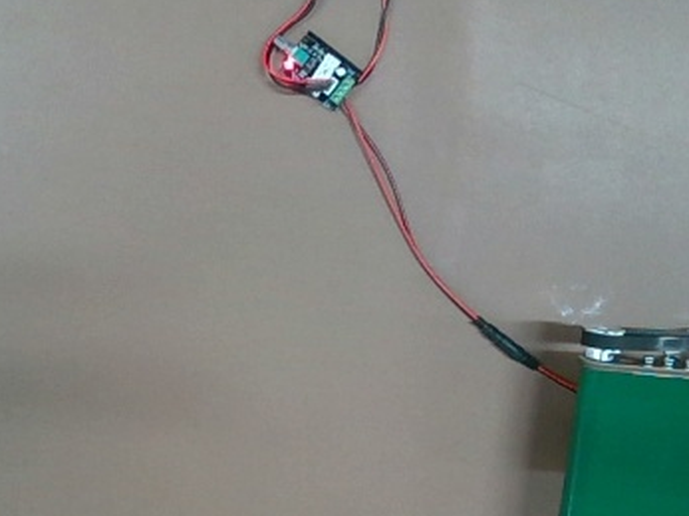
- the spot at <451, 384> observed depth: 59.8 centimetres.
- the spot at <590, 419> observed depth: 53.7 centimetres.
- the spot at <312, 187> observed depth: 57.3 centimetres.
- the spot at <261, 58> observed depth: 55.9 centimetres.
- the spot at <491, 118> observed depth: 57.7 centimetres.
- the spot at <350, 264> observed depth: 58.2 centimetres.
